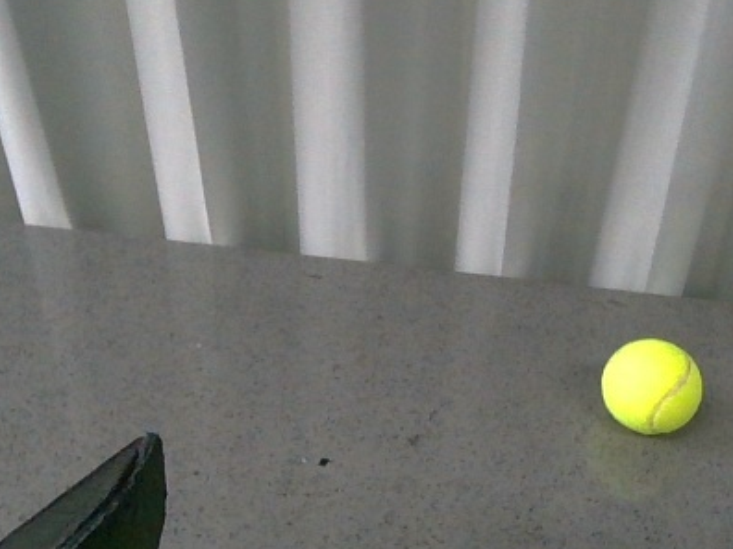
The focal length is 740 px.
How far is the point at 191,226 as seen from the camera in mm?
751

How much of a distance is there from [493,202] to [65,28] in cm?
41.3

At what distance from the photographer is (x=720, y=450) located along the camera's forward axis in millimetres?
492

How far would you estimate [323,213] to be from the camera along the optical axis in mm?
713

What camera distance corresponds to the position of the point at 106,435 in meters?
0.50

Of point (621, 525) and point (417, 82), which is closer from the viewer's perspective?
point (621, 525)

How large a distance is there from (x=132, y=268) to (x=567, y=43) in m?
0.44

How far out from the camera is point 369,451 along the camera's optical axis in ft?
1.59

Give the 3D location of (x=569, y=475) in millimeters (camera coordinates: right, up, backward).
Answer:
(131, -131, -467)

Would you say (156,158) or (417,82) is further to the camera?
(156,158)

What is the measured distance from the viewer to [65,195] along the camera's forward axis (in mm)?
767

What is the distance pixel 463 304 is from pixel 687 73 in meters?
0.26

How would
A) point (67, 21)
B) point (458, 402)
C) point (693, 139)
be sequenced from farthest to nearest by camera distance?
point (67, 21)
point (693, 139)
point (458, 402)

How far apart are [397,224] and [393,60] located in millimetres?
154

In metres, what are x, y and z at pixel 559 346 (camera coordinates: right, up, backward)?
(0.160, -0.060, -0.604)

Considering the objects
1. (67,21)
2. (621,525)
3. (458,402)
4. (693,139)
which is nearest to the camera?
(621,525)

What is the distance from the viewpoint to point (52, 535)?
7.7cm

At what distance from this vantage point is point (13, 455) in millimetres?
480

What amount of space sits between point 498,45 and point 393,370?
27.6 centimetres

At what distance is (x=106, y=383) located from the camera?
55.0 cm

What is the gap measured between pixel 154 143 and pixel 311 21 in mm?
198

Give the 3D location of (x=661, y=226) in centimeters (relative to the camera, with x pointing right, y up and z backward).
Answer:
(26.2, 4.3, -64.8)
